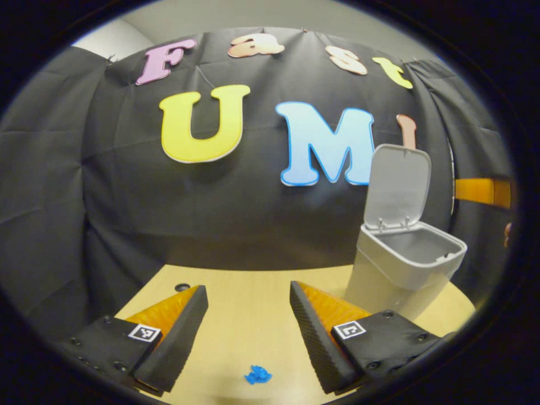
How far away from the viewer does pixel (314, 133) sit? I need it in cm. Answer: 54.6
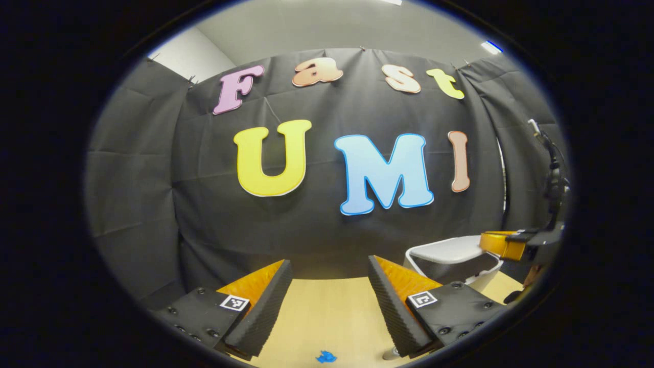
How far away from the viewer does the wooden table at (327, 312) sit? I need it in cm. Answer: 42.0
